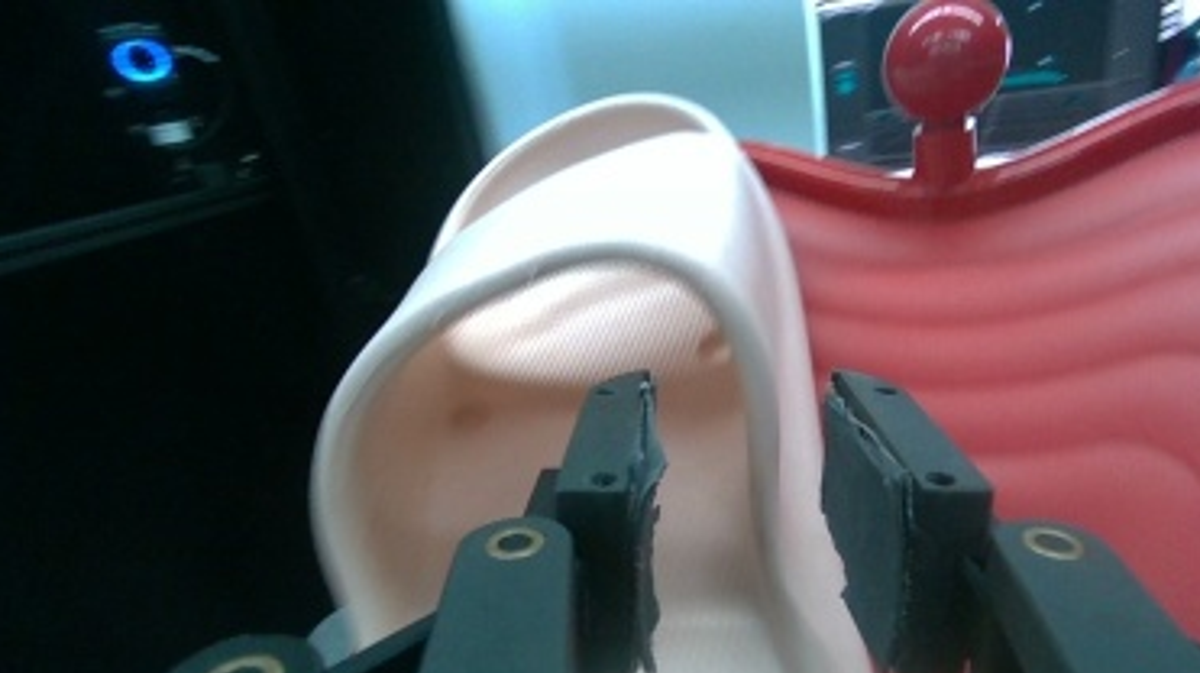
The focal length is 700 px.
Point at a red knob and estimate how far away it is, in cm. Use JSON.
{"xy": [946, 56], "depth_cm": 17.9}
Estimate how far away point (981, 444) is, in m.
0.17
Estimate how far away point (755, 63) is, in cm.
132.3
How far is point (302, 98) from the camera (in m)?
1.17
